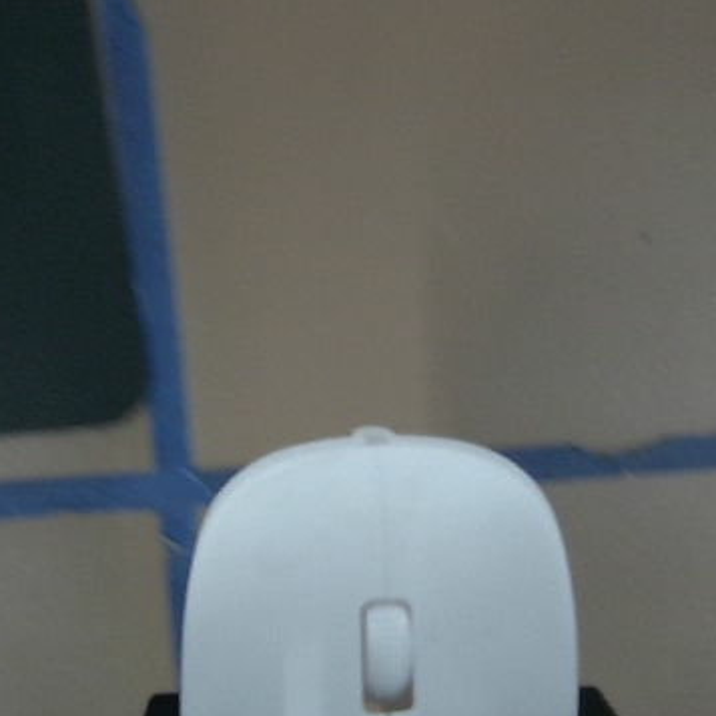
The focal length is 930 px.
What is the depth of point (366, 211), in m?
0.223
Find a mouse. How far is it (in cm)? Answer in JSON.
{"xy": [382, 676], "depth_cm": 13.3}
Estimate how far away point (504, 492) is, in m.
0.134
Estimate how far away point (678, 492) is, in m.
0.245
